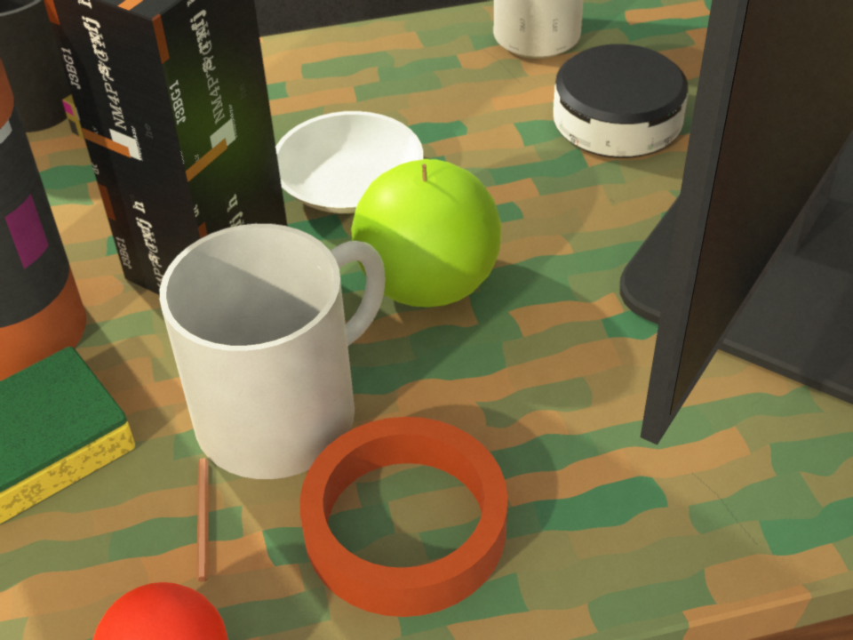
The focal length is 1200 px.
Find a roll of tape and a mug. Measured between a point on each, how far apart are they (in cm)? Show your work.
Roll of tape: at (407, 582), depth ≈ 53.5 cm
Mug: at (280, 380), depth ≈ 55.4 cm
Gap in the image plane ≈ 10.6 cm
Depth gap = 55.4 − 53.5 = 1.9 cm
Total distance = √(gap in the image plane² + depth gap²) = √(10.6² + 1.9²) = 10.8 cm
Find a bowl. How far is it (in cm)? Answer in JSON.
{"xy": [342, 157], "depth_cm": 77.4}
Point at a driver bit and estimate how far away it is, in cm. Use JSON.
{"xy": [203, 520], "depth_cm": 58.4}
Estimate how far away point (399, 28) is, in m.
0.883
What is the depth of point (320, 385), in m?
0.574
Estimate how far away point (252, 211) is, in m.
0.666
